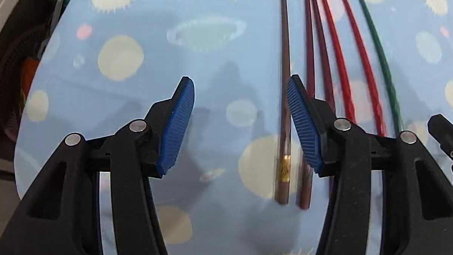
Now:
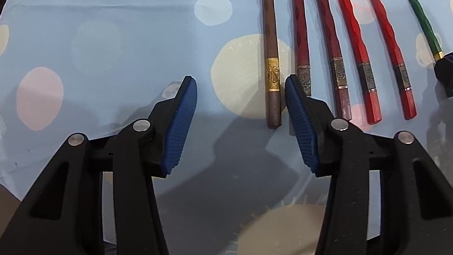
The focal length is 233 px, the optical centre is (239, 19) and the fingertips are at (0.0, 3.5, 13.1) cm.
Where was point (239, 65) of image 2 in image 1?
[260, 160]
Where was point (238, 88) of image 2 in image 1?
[259, 178]
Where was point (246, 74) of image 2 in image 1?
[265, 167]
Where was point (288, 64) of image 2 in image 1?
[297, 158]
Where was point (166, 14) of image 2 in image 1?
[201, 115]
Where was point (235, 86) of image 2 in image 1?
[256, 175]
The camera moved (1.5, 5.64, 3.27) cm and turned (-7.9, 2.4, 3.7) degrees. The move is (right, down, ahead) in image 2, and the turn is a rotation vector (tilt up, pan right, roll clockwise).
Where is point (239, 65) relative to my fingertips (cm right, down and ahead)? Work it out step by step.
Same point in image 1: (260, 160)
Lens distortion: too large to triangulate
Depth ≈ 13.3 cm
Right of the camera = (x − centre x) × depth / focal length = (239 − 239) × 13.3 / 233 = 0.0 cm
Down from the camera = (y − centre y) × depth / focal length = (65 − 19) × 13.3 / 233 = 2.6 cm
Offset = (right, down, depth) − fingertips = (0.0, 2.6, 13.3) − (0.0, 3.5, 13.1) = (0.0, -0.9, 0.2) cm
Would closing now pinch that exact spot? yes
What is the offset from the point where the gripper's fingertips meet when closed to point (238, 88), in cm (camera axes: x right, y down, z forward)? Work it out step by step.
Same point in image 1: (259, 178)
Lens distortion: too large to triangulate
Depth ≈ 12.6 cm
Right of the camera ≈ -0.1 cm
Down from the camera ≈ 3.9 cm
Offset = (right, down, depth) − fingertips = (-0.1, 3.9, 12.6) − (0.0, 3.5, 13.1) = (-0.1, 0.4, -0.5) cm
Would closing now pinch that exact spot? yes
